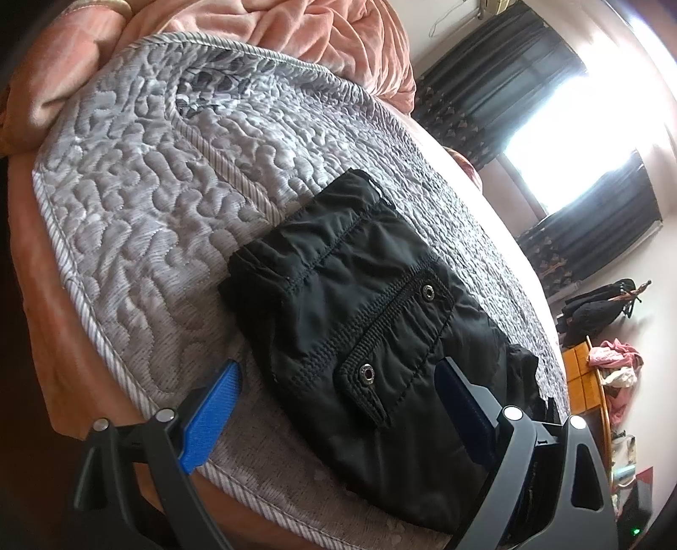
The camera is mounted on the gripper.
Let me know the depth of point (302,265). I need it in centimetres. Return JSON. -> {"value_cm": 13.4}
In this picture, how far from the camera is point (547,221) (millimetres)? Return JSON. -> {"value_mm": 2522}
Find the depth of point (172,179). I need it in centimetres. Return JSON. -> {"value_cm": 15.7}
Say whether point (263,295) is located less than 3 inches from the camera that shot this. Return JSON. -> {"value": false}
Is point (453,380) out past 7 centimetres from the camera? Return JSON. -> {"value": true}
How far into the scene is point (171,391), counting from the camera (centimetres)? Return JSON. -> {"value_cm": 10.3}
